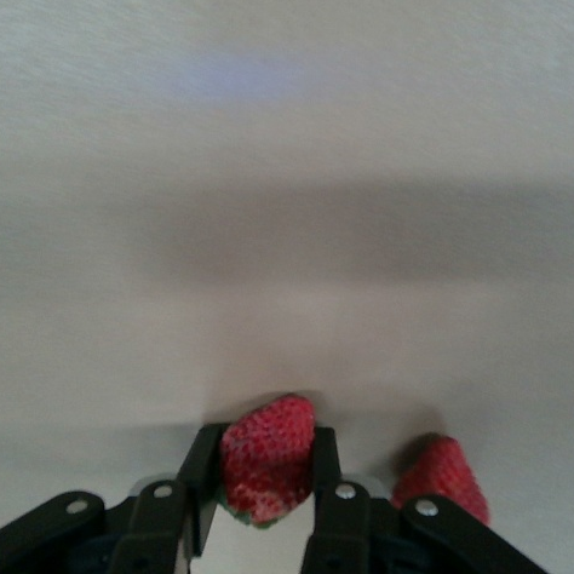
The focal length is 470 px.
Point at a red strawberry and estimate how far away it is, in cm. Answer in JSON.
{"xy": [268, 446], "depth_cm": 14.2}
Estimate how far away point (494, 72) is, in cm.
12.8
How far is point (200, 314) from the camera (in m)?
0.147
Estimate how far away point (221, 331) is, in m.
0.149
